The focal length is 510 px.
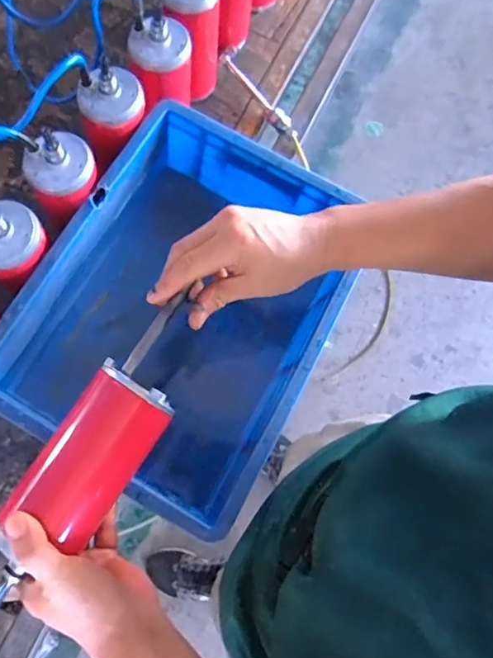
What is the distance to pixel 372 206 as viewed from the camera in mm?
448

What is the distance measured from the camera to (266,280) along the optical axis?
0.45m

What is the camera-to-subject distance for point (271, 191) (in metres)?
0.62

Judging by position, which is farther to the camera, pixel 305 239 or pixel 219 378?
pixel 219 378

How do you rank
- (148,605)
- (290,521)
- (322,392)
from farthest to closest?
1. (322,392)
2. (290,521)
3. (148,605)

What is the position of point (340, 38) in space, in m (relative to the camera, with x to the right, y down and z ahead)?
(0.146, -0.467, 0.828)

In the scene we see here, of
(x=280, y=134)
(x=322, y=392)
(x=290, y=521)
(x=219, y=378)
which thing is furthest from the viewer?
(x=322, y=392)

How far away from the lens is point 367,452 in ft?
1.42

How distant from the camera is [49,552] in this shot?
1.235 feet

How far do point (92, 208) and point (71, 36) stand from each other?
0.42 metres

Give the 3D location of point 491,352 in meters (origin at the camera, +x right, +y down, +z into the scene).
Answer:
(0.675, 0.064, 1.539)

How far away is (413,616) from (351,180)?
4.984 ft

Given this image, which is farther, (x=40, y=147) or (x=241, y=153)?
(x=241, y=153)

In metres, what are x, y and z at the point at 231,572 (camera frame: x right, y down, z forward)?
(-0.018, 0.243, 0.521)

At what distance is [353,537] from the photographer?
1.138ft

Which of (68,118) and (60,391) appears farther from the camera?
(68,118)

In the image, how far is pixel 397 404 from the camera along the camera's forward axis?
1492 mm

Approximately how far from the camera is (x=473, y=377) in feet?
5.02

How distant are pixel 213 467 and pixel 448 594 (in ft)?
1.28

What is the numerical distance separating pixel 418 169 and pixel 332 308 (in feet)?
4.28

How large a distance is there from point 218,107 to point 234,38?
5.31 inches

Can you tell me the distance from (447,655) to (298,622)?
0.451ft

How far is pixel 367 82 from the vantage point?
69.05 inches
